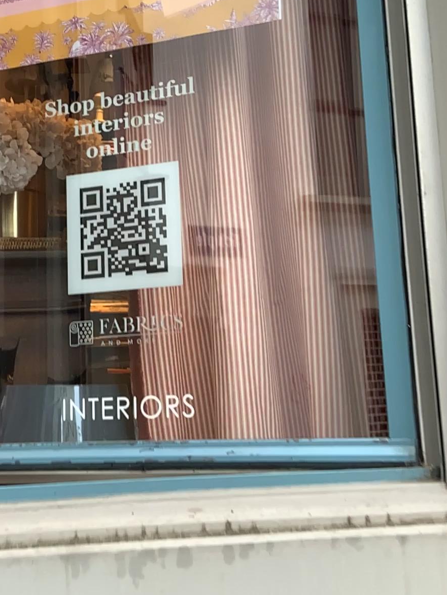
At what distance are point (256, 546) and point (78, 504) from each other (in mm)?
208

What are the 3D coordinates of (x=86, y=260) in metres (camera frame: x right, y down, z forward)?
(-0.23, -0.06, 1.35)

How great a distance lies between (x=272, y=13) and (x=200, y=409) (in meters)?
0.71

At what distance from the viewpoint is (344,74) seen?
157 cm

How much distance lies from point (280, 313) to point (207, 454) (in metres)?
0.35

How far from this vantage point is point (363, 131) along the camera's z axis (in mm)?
1203

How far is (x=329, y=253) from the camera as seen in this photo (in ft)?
4.77

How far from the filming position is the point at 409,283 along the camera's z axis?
1142 millimetres

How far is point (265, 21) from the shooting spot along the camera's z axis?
1432 mm

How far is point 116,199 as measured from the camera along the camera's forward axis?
53.3 inches

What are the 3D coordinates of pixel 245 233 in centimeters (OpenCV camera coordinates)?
(4, -11, 139)

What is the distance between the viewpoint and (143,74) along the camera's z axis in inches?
58.3

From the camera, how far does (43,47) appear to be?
1426mm

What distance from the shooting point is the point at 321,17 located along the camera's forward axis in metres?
1.56

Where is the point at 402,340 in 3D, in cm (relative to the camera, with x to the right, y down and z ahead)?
(25, 6, 115)

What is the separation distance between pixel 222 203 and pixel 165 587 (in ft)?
2.27
